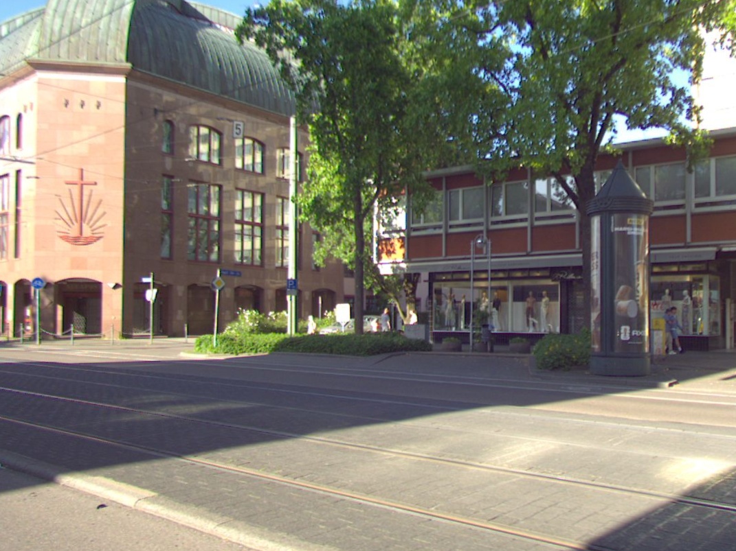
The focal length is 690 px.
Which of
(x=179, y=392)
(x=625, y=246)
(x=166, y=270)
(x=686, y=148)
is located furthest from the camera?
(x=166, y=270)

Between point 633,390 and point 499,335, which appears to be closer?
point 633,390

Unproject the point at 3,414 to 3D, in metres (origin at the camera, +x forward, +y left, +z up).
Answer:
(10.38, 5.04, -1.92)

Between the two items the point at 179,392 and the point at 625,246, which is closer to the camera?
the point at 179,392

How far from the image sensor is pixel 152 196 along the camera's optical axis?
151 ft

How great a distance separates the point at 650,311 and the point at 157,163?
36.9m

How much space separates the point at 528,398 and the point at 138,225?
3752 centimetres

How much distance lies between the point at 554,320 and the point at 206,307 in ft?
96.2

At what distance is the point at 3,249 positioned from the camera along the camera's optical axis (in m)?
48.9

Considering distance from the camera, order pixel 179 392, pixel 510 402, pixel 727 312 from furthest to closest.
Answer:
1. pixel 727 312
2. pixel 179 392
3. pixel 510 402

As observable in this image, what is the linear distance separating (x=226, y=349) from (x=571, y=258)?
1429 centimetres

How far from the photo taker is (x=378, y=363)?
22948 millimetres

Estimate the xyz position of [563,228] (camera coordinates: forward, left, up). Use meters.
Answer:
(27.66, -8.09, 1.91)

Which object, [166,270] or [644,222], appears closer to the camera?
[644,222]

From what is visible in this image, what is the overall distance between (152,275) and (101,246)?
3.40 meters

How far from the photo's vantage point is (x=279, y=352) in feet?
91.9

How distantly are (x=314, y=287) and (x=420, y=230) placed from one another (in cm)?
2022

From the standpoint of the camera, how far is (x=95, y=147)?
44.5m

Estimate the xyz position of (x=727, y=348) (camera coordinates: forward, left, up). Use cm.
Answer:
(2698, -1507, -298)

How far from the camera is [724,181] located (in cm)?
2358

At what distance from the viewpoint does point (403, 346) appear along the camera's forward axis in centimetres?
2663

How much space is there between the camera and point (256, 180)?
171 ft

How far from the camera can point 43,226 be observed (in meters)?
44.0
